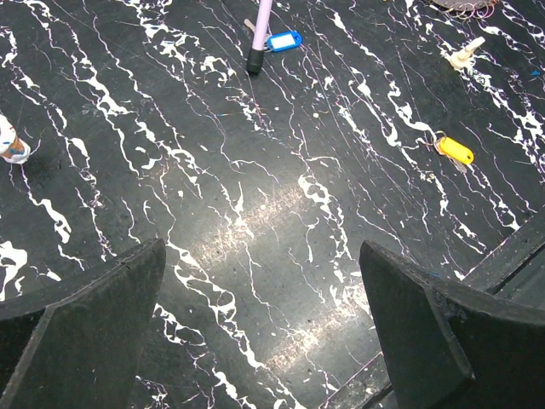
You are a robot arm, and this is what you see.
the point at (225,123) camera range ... 15 in
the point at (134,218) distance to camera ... 14 in
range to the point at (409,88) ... 17 in
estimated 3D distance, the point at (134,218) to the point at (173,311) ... 4 in
